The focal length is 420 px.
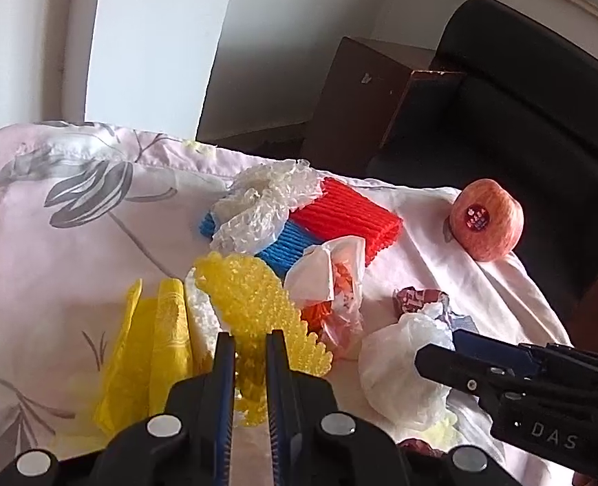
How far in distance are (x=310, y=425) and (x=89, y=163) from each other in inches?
11.63

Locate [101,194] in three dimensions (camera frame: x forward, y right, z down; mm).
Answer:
(294, -148, -37)

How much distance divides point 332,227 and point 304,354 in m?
0.165

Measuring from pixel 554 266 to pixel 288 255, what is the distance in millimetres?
848

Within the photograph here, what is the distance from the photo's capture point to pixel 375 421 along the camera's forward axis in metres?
0.230

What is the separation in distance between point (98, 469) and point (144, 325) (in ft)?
0.484

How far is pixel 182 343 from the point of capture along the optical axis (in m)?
0.200

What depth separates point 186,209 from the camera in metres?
0.314

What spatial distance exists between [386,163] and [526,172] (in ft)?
1.613

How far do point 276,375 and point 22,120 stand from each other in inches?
29.89

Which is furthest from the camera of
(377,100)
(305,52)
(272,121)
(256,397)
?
(272,121)

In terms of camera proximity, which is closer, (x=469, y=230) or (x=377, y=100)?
(x=469, y=230)

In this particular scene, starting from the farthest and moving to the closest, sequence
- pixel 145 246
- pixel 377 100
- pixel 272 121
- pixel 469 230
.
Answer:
pixel 272 121, pixel 377 100, pixel 469 230, pixel 145 246

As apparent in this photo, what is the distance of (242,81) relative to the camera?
1.221m

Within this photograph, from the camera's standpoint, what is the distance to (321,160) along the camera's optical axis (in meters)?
0.976

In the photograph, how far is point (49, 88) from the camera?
63.0cm

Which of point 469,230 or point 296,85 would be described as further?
point 296,85

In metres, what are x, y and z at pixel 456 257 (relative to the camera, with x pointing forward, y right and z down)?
(0.393, 0.153, 0.014)

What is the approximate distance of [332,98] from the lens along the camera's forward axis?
903 millimetres

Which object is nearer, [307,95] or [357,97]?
[357,97]

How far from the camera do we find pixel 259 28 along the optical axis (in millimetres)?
1123

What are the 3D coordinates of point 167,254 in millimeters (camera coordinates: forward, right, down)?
(276, -88, 8)

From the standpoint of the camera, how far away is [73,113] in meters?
0.642
